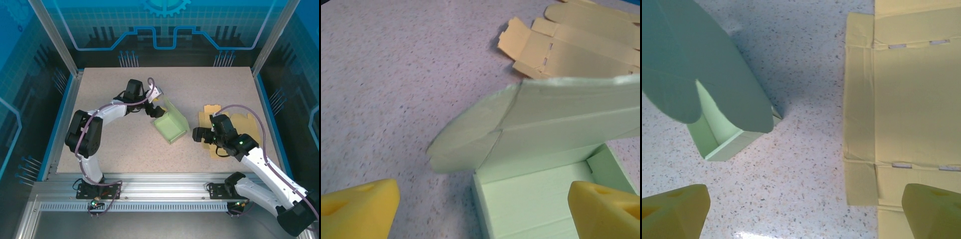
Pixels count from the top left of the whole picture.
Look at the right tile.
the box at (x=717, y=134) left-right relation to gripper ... Left.
